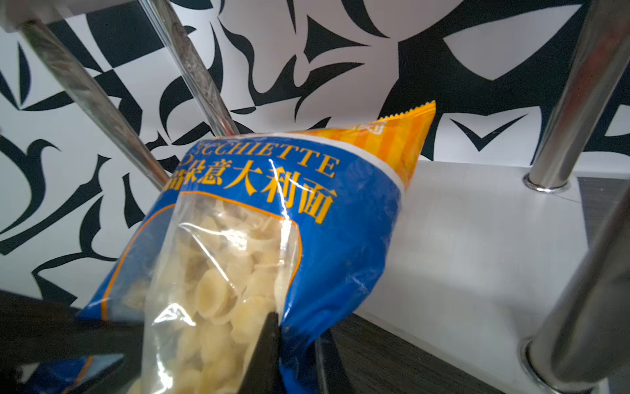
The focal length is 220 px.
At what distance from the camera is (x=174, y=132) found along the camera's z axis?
56.2cm

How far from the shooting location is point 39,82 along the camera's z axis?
1.243 feet

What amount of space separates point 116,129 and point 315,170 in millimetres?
335

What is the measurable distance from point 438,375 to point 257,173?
0.22 metres

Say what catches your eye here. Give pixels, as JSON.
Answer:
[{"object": "bag", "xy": [340, 238]}]

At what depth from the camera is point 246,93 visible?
1.730 ft

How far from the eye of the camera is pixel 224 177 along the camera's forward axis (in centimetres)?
12.5

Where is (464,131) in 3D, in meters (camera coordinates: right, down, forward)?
(0.255, -0.099, 0.343)

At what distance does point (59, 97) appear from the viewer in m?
0.40

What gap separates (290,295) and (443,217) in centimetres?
19.6

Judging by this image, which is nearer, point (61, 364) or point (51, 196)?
point (61, 364)

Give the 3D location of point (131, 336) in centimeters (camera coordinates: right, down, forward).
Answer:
(-7.9, 6.0, 10.3)

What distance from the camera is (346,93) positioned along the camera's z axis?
0.41m

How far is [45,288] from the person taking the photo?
41.4 cm

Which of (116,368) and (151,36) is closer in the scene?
(116,368)

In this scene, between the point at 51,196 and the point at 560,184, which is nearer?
the point at 560,184

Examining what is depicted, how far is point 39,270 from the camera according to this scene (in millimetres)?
406

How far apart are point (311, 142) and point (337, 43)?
1.051ft
